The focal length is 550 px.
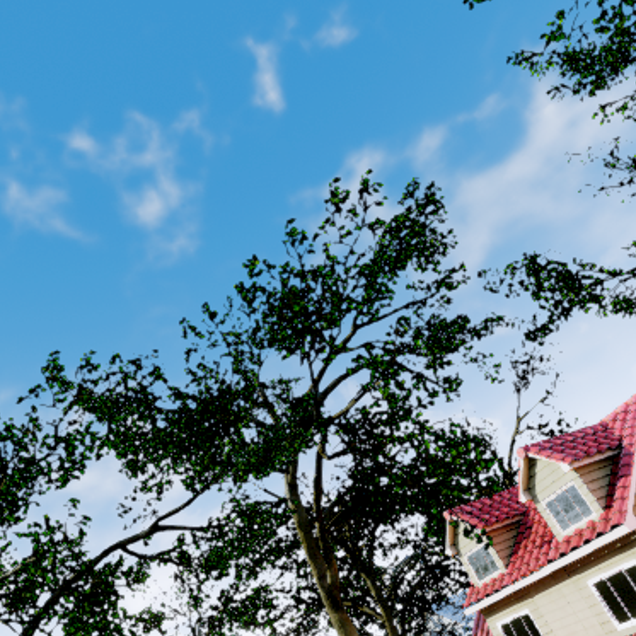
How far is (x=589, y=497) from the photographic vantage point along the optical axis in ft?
50.8

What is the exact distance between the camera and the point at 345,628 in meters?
25.4

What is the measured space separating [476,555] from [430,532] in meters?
8.15

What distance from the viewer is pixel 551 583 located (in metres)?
16.9

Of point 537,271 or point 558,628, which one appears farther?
point 537,271

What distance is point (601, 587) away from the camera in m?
15.5

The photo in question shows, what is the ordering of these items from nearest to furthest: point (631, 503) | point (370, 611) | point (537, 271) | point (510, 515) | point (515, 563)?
point (631, 503) → point (515, 563) → point (510, 515) → point (537, 271) → point (370, 611)

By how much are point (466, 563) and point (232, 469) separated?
12362mm

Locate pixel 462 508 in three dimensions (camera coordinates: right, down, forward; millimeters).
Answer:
(5501, 7439, 20684)

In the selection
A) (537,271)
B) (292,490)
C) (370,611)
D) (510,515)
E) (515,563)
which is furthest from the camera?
(370,611)

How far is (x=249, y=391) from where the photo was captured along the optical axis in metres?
29.1

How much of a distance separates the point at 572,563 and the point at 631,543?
2295mm

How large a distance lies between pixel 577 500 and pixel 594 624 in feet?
12.1

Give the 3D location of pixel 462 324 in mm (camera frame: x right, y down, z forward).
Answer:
(10978, 805, 42403)

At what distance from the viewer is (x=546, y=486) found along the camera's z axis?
55.0ft

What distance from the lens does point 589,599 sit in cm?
1580

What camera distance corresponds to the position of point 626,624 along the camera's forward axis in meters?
14.8

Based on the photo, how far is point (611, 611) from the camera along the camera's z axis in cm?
1526

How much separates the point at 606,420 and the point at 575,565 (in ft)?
17.6

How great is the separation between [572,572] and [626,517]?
3171mm

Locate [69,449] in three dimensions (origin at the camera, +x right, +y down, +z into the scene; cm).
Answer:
(-459, 246, 966)

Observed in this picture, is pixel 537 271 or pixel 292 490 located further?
pixel 292 490

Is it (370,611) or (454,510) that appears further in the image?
(370,611)
